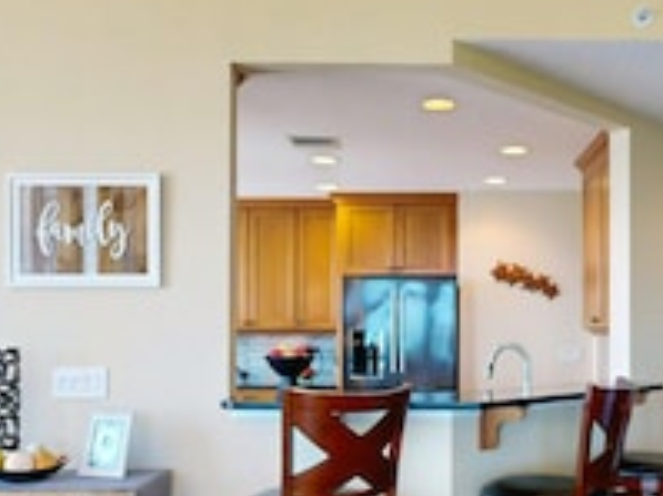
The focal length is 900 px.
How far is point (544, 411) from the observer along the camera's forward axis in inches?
143

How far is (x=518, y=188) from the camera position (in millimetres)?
7023

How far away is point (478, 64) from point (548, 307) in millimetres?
3927

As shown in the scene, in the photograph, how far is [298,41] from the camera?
3.44 m

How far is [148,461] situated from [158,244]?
31.3 inches

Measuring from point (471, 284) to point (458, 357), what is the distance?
2.05 ft

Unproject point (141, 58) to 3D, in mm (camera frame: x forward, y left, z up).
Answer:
(3476, 675, 682)

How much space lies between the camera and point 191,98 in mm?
3439

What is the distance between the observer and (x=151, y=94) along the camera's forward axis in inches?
136

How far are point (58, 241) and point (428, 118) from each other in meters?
2.12

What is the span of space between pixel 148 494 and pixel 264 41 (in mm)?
1678

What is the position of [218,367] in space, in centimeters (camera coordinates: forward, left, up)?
(334, 40, -45)

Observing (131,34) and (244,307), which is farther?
(244,307)

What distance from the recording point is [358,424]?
3.17m

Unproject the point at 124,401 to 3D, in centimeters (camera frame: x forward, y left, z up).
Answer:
(336, 74, -57)

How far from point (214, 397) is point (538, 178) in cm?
397

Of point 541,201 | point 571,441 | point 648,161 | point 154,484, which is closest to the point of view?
point 154,484

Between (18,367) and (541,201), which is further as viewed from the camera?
(541,201)

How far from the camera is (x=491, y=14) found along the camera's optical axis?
3406 millimetres

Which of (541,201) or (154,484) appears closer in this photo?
(154,484)

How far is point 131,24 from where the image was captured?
138 inches

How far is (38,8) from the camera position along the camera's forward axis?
3.54m

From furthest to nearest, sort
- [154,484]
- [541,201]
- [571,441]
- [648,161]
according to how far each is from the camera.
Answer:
[541,201]
[648,161]
[571,441]
[154,484]
